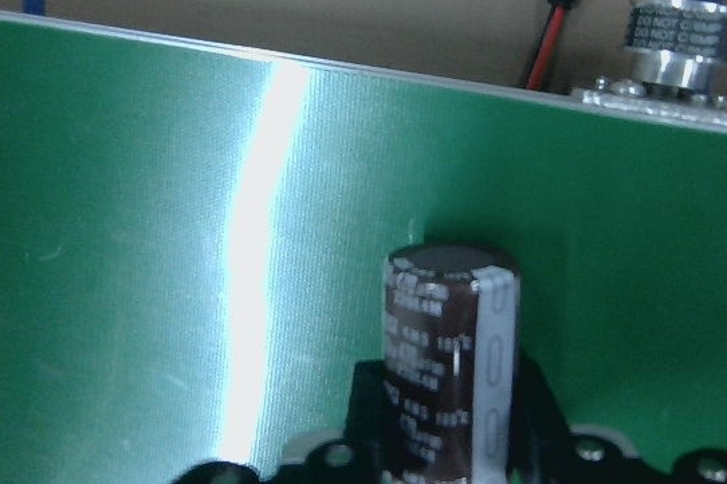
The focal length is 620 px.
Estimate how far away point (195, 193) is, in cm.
16.4
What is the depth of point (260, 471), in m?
0.17
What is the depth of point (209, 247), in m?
0.17
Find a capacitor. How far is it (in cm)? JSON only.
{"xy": [451, 295], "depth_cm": 13.1}
